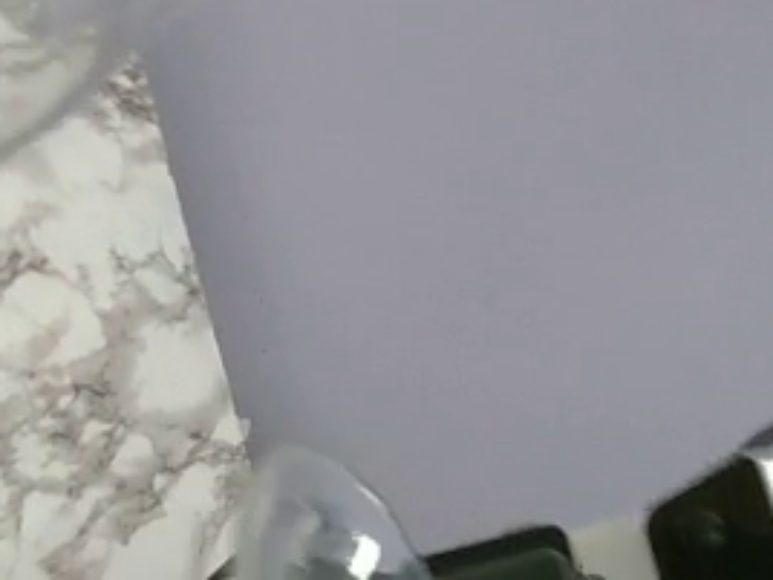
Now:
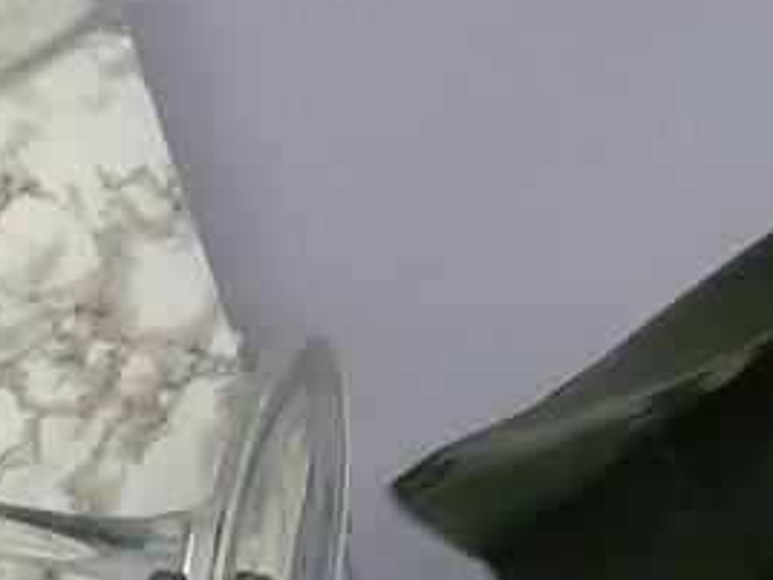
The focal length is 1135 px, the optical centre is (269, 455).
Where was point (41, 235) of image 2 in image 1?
[46, 312]
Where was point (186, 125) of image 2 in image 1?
[208, 213]
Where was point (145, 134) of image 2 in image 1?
[165, 219]
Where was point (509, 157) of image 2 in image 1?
[524, 267]
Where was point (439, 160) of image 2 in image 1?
[455, 265]
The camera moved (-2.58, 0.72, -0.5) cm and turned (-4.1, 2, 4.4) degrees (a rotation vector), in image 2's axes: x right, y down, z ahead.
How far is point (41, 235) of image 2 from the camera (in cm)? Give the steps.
Same point in image 1: (46, 312)
Lens distortion: small
With the camera's turn undone = (46, 312) rotated by (4.1, -2, -4.4) degrees = (-12, 247)
Shift in x = -12 - 41 = -53 px
Pixels from centre = -12 - 269 = -281 px
Depth = (focal length * move right - pixels from centre * move ahead) / shift = (1135 * (-2.58) - (-281) * (-0.5)) / (-53) = (-2928.3 - 140.5) / (-53) = -3068.8 / (-53) = 57.9 cm
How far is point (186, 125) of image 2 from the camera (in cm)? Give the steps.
Same point in image 1: (208, 213)
Lens distortion: small
With the camera's turn undone = (208, 213) rotated by (4.1, -2, -4.4) degrees = (145, 133)
Shift in x = 145 - 186 = -41 px
Pixels from centre = 145 - 269 = -124 px
Depth = (focal length * move right - pixels from centre * move ahead) / shift = (1135 * (-2.58) - (-124) * (-0.5)) / (-41) = (-2928.3 - 62) / (-41) = -2990.3 / (-41) = 72.9 cm
